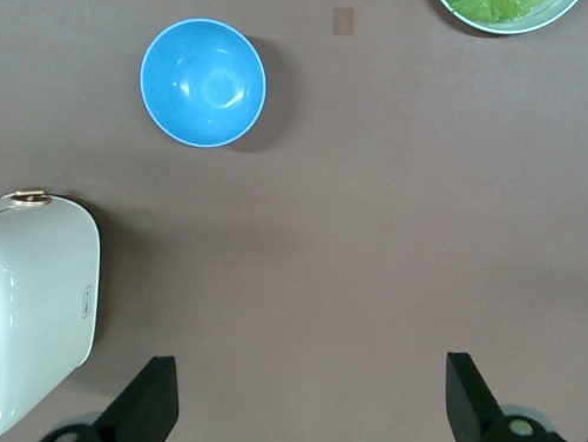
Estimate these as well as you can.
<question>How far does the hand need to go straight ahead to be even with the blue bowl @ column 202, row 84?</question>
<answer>14.8 inches more.</answer>
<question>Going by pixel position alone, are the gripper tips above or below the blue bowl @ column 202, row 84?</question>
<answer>In the photo, the gripper tips are below the blue bowl @ column 202, row 84.</answer>
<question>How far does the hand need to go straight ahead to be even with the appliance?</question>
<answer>10.8 inches more.</answer>
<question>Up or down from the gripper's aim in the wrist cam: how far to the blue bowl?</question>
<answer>Should be 6.0 inches up.</answer>
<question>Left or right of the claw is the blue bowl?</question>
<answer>Hmm, left.</answer>
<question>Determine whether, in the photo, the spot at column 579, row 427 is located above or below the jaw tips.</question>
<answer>In the photo, the spot at column 579, row 427 is below the jaw tips.</answer>
